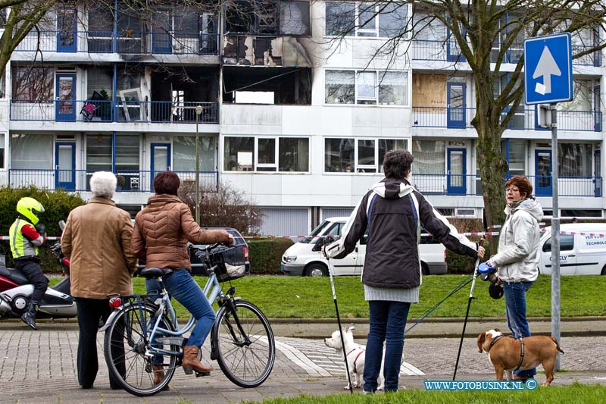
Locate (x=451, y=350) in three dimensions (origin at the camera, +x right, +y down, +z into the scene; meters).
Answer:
(2.05, 2.05, 11.84)

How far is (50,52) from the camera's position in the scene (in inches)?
1497

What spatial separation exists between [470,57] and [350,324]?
32.4ft

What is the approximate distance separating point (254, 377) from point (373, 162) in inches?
1242

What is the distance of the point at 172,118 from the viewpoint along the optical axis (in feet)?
128

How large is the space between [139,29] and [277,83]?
6.82 meters

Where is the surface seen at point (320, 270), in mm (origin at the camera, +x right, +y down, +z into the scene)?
(494, 1998, 24859)

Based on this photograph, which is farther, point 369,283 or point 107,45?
point 107,45

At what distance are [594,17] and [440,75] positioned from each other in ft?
71.0

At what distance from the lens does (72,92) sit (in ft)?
128

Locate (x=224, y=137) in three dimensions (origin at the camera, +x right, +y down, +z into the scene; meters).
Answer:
(-3.53, -2.90, 38.56)

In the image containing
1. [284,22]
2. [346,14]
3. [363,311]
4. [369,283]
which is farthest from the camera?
[284,22]

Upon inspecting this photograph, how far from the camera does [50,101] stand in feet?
127

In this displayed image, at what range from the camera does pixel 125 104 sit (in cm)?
3903

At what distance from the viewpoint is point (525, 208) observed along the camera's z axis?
8742mm

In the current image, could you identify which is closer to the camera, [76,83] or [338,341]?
[338,341]

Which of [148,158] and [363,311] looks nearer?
[363,311]

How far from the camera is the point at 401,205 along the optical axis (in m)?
7.07

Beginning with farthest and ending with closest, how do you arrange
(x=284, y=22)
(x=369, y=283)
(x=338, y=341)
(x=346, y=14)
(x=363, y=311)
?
(x=284, y=22) > (x=346, y=14) > (x=363, y=311) > (x=338, y=341) > (x=369, y=283)

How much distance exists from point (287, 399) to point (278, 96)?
33.4 metres

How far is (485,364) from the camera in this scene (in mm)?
10430

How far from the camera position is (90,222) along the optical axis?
25.6 ft

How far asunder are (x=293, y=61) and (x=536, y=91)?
2924 centimetres
